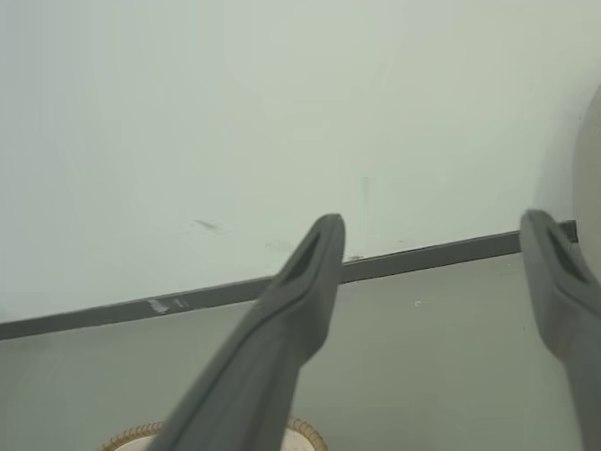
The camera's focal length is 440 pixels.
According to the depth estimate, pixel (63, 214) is 73.4 centimetres from the camera.
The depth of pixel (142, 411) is 72.9 centimetres.
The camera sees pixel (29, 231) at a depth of 77.9 centimetres.
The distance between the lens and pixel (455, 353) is 55.6 centimetres.
